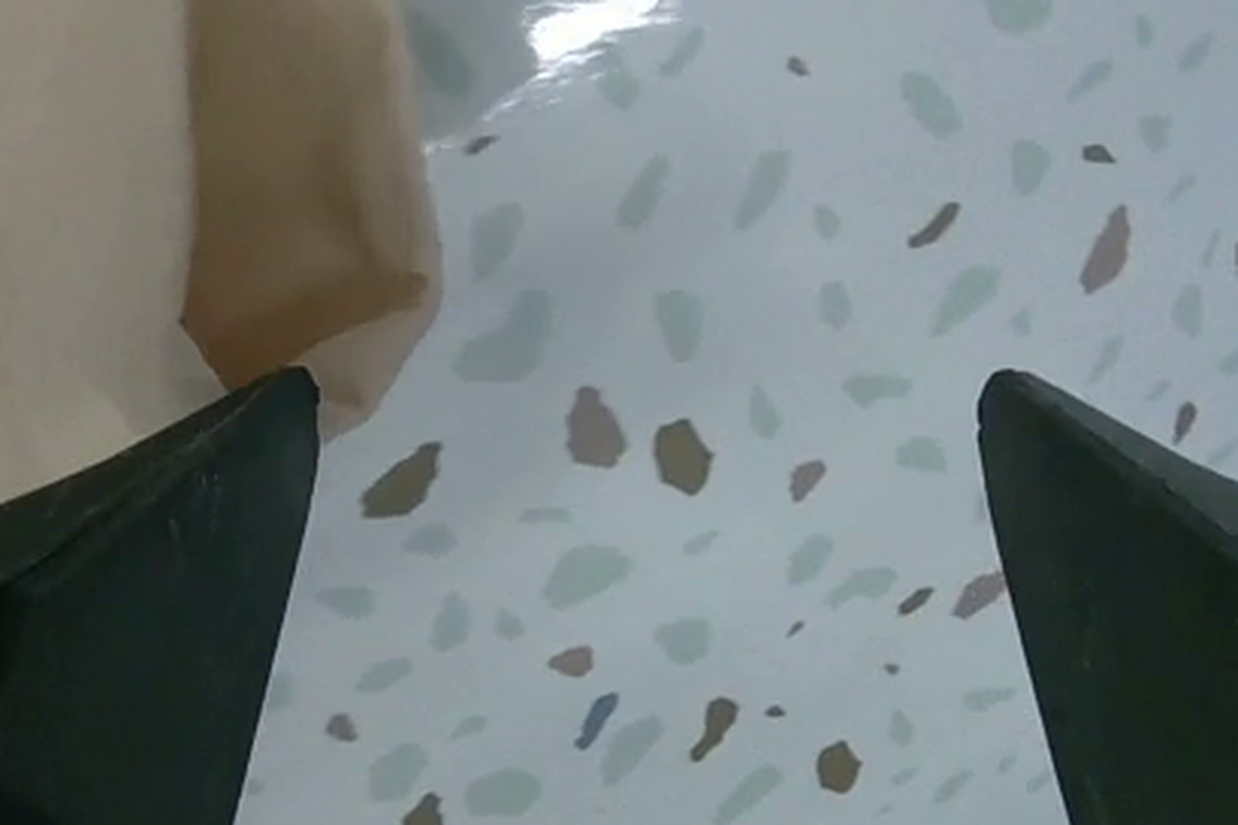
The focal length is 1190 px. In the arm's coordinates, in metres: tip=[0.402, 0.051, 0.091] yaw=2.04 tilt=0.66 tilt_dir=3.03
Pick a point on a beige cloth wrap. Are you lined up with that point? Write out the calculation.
Beige cloth wrap: at (40, 89)
Going straight down, the gripper lands at: (482, 227)
Error right in the picture ≈ -0.069 m
Error up in the picture ≈ 0.032 m
Picture right, in the arm's axes = (cos(yaw), sin(yaw)) = (cos(2.04), sin(2.04)) = (-0.452, 0.892)
Picture up, in the arm's axes = (-sin(yaw), cos(yaw)) = (-0.892, -0.452)
Move = error right · picture right + error up · picture up = -0.069 · (-0.452, 0.892) + 0.032 · (-0.892, -0.452) = (0.003, -0.076) m
New position = tip + move = (0.402, 0.051) + (0.003, -0.076) = (0.405, -0.025) m
Length of the move = √(0.003² + (-0.076)²) = 0.076 m
Lined up (within 0.02 m)? 0.076 ≥ 0.02, so no
